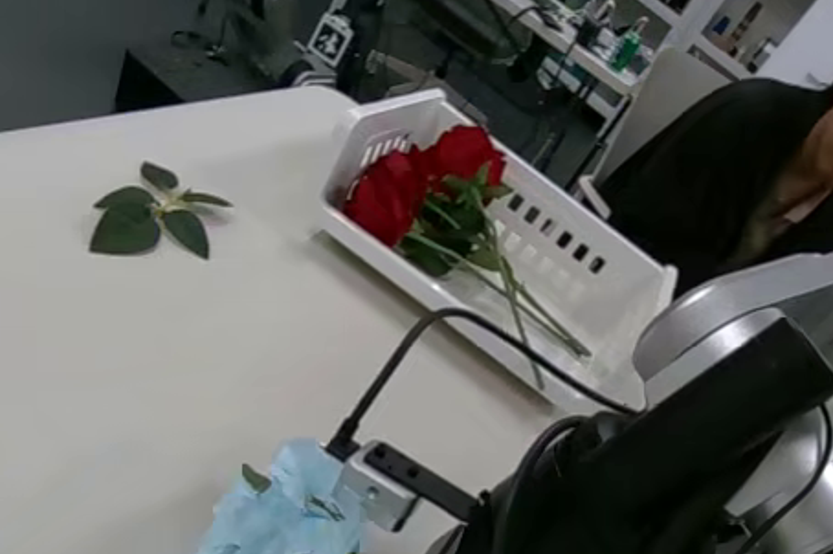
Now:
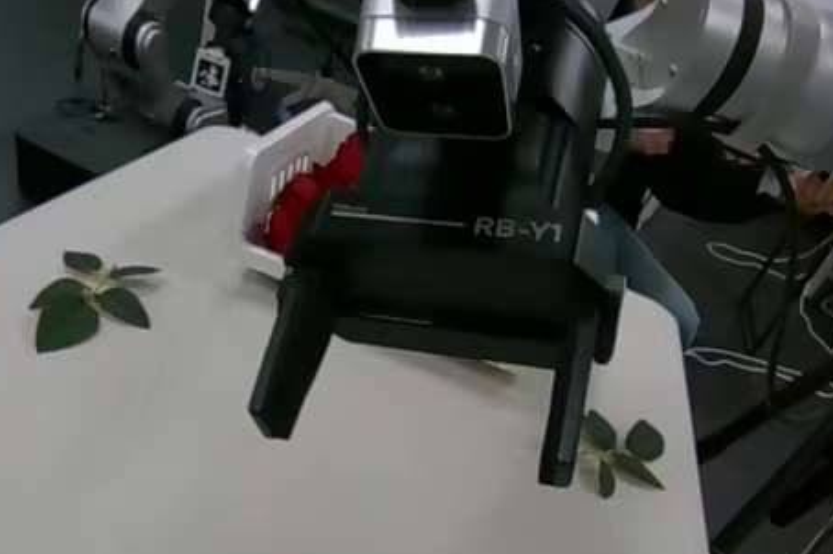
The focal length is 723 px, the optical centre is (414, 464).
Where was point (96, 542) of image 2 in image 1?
[95, 453]
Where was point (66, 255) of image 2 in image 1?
[145, 166]
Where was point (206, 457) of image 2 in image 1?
[229, 400]
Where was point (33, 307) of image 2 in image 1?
[99, 206]
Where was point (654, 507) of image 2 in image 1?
out of view
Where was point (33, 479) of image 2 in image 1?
[50, 373]
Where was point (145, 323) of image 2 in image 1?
[204, 253]
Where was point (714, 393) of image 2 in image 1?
hidden
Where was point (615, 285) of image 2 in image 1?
moved
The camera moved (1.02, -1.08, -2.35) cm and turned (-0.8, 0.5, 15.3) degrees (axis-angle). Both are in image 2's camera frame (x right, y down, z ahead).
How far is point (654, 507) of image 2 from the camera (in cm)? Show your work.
Same point in image 1: out of view, so can't triangulate
Estimated depth ≈ 66.9 cm
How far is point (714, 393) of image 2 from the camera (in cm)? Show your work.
Same point in image 1: hidden, so can't triangulate
Estimated depth ≈ 272.8 cm
